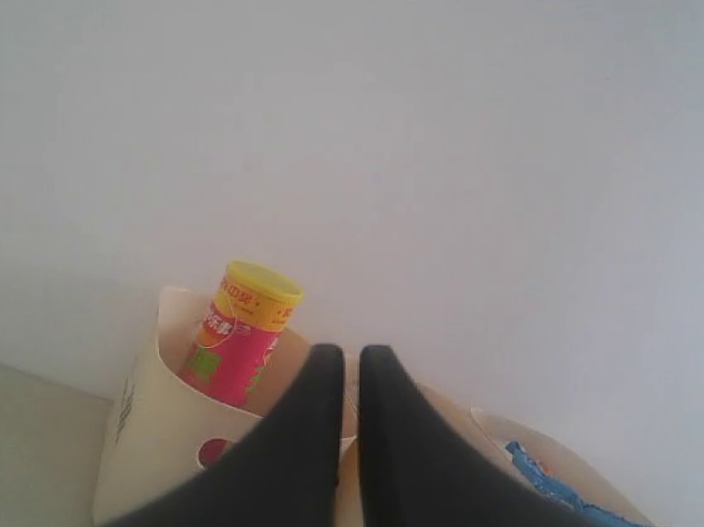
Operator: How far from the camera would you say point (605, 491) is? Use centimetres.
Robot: ~72.6 cm
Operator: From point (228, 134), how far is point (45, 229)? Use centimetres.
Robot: ~19.7 cm
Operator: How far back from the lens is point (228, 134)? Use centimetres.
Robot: ~59.6 cm
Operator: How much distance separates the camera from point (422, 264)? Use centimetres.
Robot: ~68.6 cm
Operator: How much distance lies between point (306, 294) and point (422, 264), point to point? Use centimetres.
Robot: ~13.4 cm
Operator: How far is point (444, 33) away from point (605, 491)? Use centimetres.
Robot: ~54.5 cm
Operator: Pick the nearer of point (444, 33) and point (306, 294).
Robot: point (444, 33)
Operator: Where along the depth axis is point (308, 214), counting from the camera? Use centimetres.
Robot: ~64.2 cm
